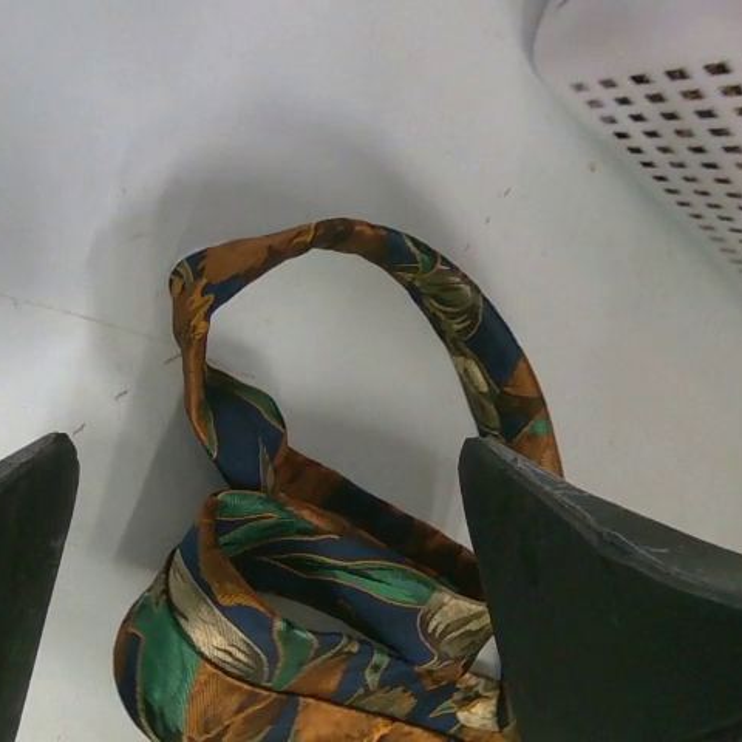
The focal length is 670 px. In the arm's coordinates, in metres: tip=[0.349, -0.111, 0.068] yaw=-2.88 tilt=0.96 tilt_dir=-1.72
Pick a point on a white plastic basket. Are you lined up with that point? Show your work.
White plastic basket: pixel (704, 84)
Going straight down, the gripper lands at: (185, 430)
Error right in the picture: about 0.160 m
Error up in the picture: about 0.109 m
Picture right, in the arm's axes = (cos(yaw), sin(yaw)) = (cos(-2.88), sin(-2.88)) = (-0.966, -0.259)
Picture up, in the arm's axes = (-sin(yaw), cos(yaw)) = (0.259, -0.966)
Move = error right * picture right + error up * picture up = 0.160 * (-0.966, -0.259) + 0.109 * (0.259, -0.966) = (-0.126, -0.147) m
Goal = tip + move = (0.349, -0.111) + (-0.126, -0.147) = (0.223, -0.258) m
Length of the move = sqrt((-0.126)^2 + (-0.147)^2) = 0.194 m
Lined up (within 0.02 m)? 0.194 >= 0.02, so no
